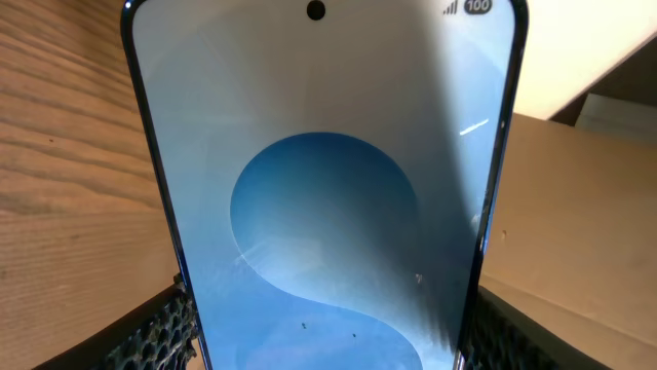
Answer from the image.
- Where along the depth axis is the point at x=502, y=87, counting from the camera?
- 6.3 cm or so.
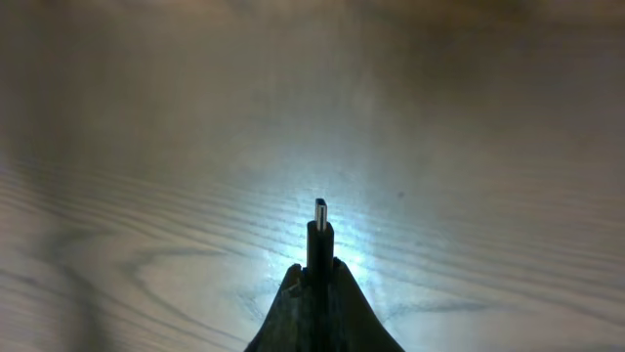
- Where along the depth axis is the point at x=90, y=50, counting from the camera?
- 24.6 cm or so.
